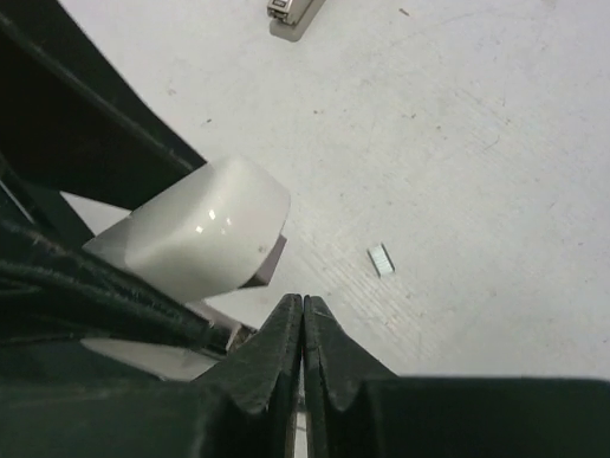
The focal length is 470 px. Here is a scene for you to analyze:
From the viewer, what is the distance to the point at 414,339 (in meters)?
0.338

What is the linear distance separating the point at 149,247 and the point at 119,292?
0.012m

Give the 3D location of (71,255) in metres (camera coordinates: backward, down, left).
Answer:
(-0.094, 0.005, 0.047)

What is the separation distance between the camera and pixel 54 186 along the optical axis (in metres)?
0.140

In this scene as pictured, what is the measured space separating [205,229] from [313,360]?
0.035 meters

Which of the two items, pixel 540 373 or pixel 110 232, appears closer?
pixel 110 232

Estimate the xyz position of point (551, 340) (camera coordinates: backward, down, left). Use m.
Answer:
(-0.324, 0.079, -0.176)

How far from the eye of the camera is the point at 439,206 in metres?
0.370

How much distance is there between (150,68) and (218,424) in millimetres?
478

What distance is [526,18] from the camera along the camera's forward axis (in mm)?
418

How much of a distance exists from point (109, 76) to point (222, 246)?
0.169ft

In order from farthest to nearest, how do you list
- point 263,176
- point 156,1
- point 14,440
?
point 156,1 > point 263,176 > point 14,440

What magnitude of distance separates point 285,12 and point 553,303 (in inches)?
12.91

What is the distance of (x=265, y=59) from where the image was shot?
0.444 m

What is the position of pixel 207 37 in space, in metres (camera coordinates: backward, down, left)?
(-0.464, -0.188, 0.096)

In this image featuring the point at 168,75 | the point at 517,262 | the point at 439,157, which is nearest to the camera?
the point at 517,262

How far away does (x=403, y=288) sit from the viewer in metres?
0.352

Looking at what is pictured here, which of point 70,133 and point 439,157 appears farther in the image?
point 439,157

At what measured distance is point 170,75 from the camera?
45.4 cm

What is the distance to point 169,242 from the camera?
0.304 feet

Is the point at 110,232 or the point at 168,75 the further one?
the point at 168,75

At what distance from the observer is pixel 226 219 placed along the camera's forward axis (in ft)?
0.298

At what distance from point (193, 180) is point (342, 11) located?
0.403 meters
